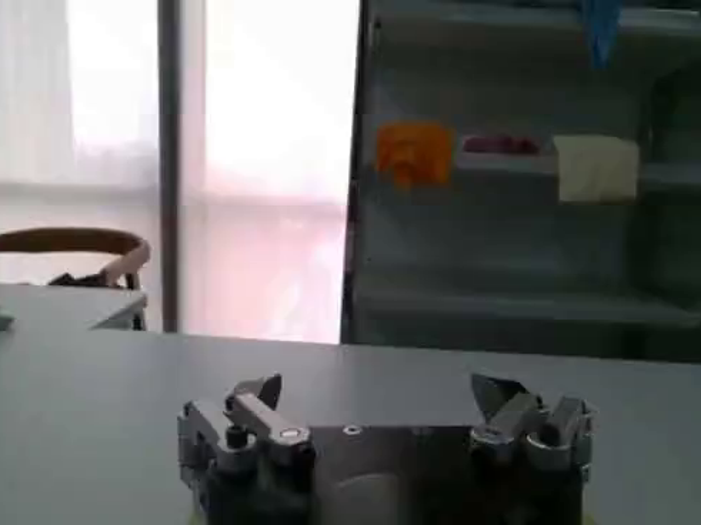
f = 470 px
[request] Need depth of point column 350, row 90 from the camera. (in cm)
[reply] 167.1 centimetres.
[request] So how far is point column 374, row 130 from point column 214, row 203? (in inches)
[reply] 26.7 inches.
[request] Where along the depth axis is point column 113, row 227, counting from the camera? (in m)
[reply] 1.844 metres.
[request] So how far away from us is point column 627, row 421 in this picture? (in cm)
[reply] 48.7 centimetres.
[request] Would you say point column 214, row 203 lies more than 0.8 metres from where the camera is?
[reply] Yep.
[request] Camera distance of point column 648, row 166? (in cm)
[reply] 116.6 centimetres.
